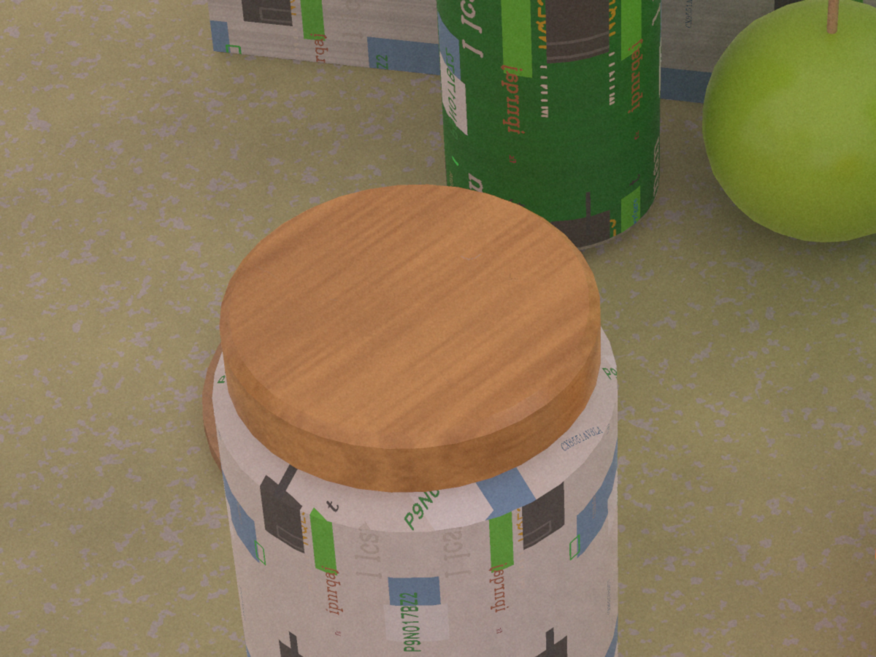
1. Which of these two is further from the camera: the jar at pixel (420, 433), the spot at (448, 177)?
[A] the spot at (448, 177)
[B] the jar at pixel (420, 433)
[A]
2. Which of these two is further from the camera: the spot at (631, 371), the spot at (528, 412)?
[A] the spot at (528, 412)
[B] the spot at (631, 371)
[B]
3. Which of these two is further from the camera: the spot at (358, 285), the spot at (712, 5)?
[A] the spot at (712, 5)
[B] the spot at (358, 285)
[A]
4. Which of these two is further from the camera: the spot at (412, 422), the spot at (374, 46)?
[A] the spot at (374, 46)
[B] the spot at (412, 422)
[A]
